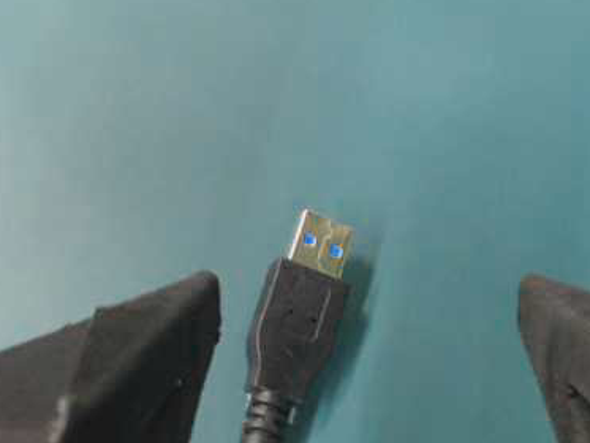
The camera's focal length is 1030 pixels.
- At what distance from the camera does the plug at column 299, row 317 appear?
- 20.7 cm
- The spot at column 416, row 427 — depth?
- 20.4 cm
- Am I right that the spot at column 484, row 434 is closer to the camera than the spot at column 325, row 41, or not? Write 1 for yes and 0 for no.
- 1
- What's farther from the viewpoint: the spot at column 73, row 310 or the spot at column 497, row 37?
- The spot at column 497, row 37
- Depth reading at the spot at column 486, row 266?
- 22.2 cm
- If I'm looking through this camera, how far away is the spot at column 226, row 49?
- 25.5 cm
